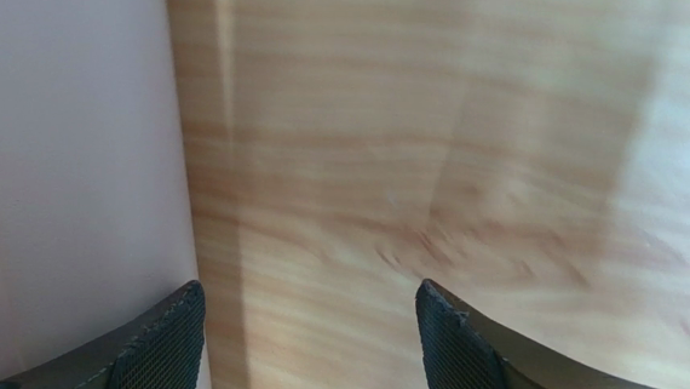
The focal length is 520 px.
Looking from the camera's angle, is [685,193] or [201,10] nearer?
[685,193]

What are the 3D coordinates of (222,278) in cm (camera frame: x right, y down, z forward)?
(-4.7, 3.2, 19.6)

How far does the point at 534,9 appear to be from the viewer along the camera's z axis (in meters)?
0.134

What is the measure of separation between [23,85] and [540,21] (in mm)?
119

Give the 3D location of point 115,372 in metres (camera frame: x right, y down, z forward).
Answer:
(-0.036, 0.028, 0.079)

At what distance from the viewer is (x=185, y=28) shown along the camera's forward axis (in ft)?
0.552

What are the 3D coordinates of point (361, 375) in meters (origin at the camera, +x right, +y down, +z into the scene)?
(0.006, 0.066, 0.188)

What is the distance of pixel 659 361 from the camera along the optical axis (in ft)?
0.492

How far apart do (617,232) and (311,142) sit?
0.091 metres

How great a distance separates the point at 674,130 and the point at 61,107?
0.142 m

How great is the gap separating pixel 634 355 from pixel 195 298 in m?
0.125

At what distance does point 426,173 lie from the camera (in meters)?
0.156

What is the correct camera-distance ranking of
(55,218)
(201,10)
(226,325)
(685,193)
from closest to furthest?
(55,218)
(685,193)
(201,10)
(226,325)

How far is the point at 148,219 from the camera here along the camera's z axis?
0.432ft

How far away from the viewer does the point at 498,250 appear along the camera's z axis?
0.156m

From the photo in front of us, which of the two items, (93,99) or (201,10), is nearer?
(93,99)

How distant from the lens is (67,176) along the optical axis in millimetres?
111

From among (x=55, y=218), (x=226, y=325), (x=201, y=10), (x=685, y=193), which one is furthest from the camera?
(x=226, y=325)

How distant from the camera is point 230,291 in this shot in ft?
0.645

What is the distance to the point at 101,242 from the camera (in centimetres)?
12.0

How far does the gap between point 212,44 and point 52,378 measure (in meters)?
0.118

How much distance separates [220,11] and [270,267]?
0.087 meters

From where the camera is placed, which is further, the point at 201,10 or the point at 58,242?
the point at 201,10
